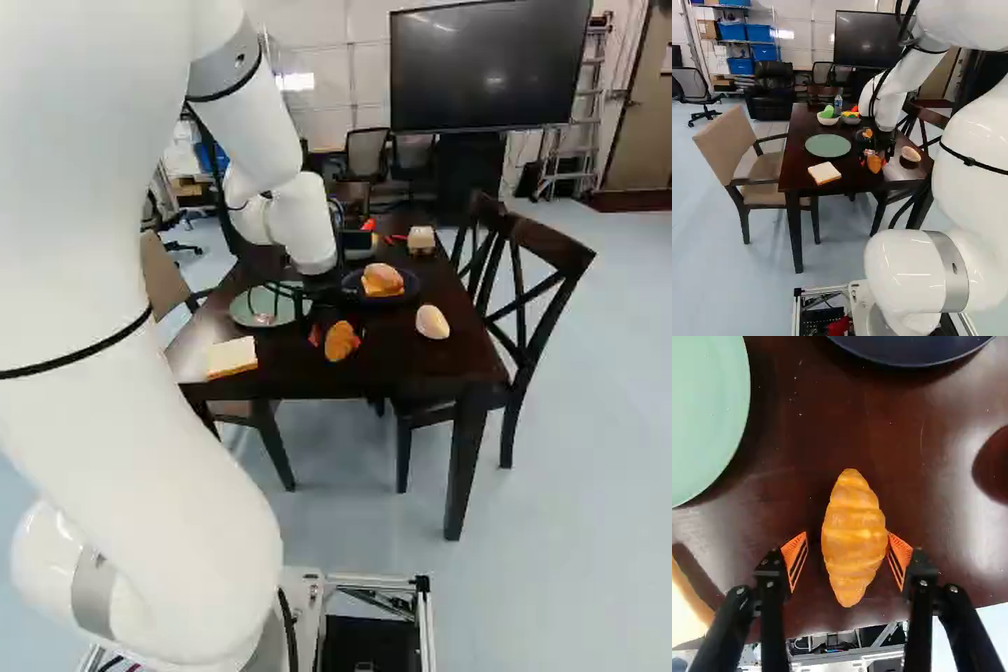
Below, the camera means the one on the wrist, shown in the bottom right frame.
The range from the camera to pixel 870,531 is 14.8 cm.
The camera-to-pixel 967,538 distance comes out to 18.6 cm.
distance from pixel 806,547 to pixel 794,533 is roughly 2.2 cm
